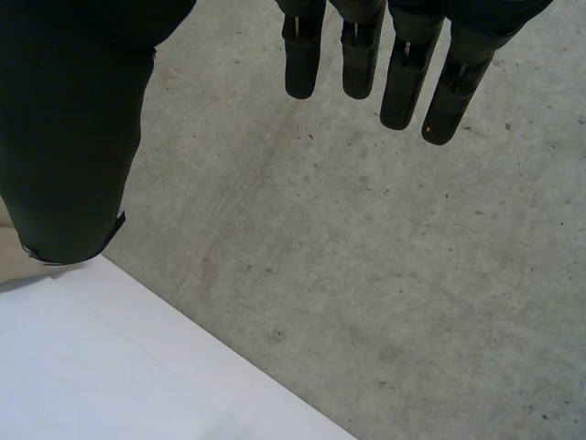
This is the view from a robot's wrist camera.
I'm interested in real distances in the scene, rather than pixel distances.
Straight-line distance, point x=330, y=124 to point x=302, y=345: 16 in.
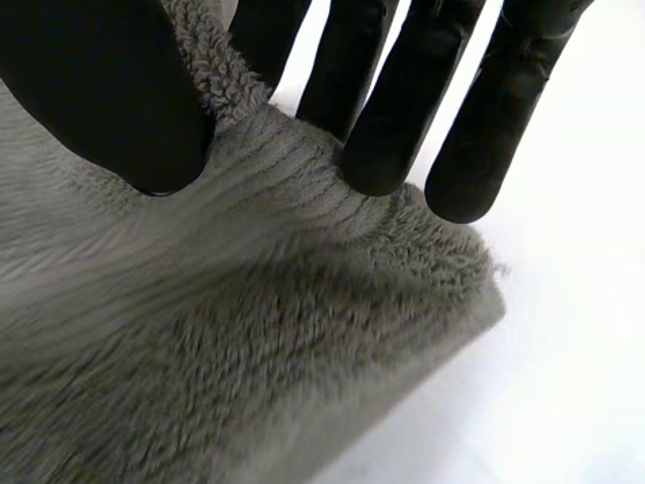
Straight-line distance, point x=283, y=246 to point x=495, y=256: 5 in.
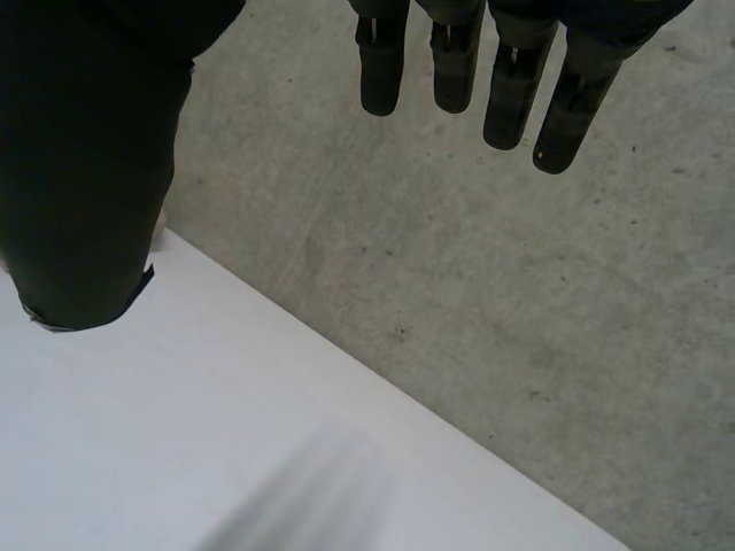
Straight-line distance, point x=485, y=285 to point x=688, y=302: 10 in.
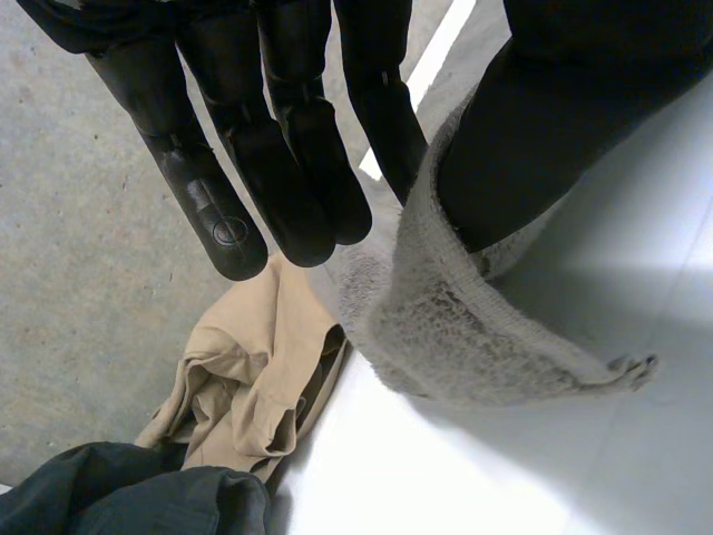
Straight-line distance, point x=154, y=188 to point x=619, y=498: 24 in.
